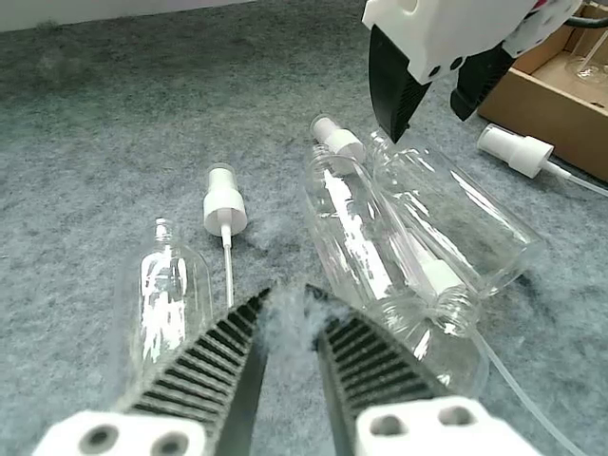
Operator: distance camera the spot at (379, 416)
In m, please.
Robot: I'd say 0.076 metres.
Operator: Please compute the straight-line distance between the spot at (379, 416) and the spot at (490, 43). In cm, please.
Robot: Approximately 14.0 centimetres.
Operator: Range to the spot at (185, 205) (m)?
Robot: The spot at (185, 205) sits about 0.250 metres away.
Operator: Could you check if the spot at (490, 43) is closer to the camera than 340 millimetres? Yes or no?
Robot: yes
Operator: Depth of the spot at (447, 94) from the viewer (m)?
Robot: Roughly 0.333 metres.
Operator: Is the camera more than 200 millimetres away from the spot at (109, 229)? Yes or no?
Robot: yes
